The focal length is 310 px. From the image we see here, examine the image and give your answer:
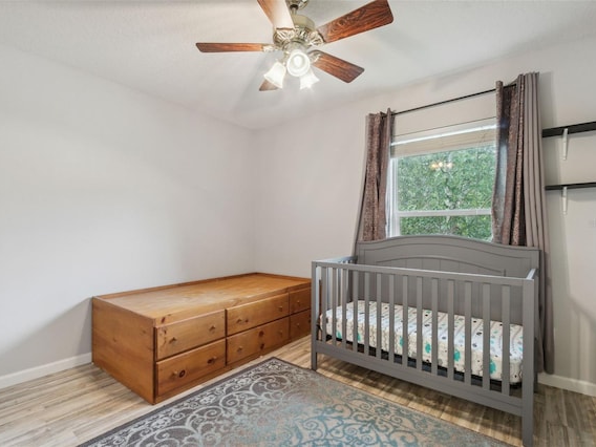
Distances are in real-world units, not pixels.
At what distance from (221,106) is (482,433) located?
3.34 m

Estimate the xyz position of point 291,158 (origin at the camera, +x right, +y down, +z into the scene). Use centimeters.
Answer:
(-9, -78, 375)

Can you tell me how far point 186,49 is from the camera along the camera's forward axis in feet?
7.33

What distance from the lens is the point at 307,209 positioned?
3588 mm

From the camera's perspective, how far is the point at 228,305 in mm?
2489

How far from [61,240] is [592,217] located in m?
3.86

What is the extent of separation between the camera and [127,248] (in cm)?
281

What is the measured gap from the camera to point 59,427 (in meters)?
1.73

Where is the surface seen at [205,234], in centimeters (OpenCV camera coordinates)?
(-104, 12, 347)

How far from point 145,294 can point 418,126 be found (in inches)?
114

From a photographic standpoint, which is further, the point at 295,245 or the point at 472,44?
the point at 295,245

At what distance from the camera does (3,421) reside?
1.78m

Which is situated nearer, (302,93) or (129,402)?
(129,402)

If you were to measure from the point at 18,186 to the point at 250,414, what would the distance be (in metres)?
2.28

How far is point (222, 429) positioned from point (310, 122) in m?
3.00

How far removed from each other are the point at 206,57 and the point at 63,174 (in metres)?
1.46

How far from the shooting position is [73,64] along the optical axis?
8.00ft

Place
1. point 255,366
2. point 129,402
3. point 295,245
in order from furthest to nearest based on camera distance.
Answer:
point 295,245, point 255,366, point 129,402

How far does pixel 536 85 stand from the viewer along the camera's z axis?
2249 mm

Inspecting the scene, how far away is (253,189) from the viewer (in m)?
4.06

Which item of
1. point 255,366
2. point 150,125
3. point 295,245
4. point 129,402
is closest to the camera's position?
point 129,402

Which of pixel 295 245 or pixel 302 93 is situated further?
pixel 295 245

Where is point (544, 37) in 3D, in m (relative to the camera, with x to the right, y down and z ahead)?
(1.67, -1.27, 2.16)
